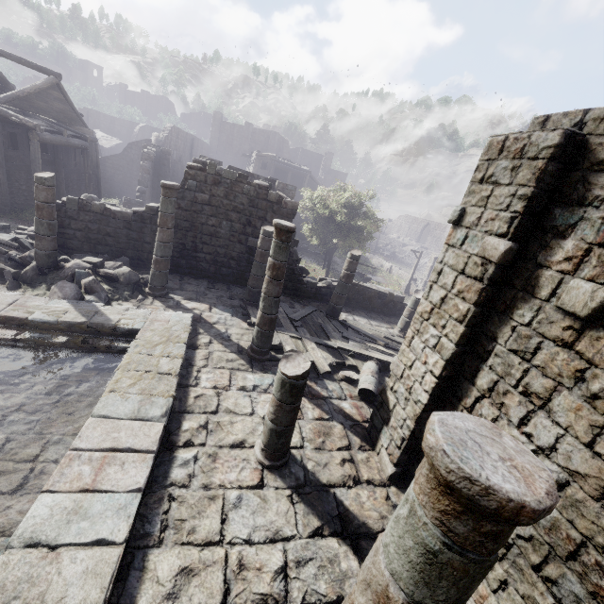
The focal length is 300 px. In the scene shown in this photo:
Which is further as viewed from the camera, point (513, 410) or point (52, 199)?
point (52, 199)

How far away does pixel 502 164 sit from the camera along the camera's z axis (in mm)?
4609

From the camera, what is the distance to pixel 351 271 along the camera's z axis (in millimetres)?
12281

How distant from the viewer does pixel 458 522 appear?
1490mm

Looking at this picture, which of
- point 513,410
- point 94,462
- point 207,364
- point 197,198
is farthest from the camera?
point 197,198

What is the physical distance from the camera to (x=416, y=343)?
5.96m

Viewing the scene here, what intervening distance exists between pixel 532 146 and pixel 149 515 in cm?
755

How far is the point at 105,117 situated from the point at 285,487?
61.0m

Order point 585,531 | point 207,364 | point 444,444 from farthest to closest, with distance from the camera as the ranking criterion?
point 207,364 → point 585,531 → point 444,444

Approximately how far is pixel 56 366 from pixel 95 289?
3323mm

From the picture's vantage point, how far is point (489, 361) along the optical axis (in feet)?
15.5

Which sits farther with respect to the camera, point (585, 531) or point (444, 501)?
point (585, 531)

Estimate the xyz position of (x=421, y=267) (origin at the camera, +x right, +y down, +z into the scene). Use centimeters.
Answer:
(1879, -542, 4753)

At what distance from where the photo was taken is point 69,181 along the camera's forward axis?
73.7ft

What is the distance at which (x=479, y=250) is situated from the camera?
473 cm

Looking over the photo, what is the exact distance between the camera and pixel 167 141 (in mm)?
31547

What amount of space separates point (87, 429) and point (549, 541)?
6671 millimetres

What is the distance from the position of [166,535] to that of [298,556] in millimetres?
1932

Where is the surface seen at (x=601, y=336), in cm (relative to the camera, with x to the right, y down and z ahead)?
(342, 39, 345)

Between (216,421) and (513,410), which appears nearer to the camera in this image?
(513,410)

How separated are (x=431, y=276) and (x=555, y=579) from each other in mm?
4379

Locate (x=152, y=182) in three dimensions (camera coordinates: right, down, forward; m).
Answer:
(-12.65, -10.10, 25.55)

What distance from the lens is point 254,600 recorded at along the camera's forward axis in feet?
12.7
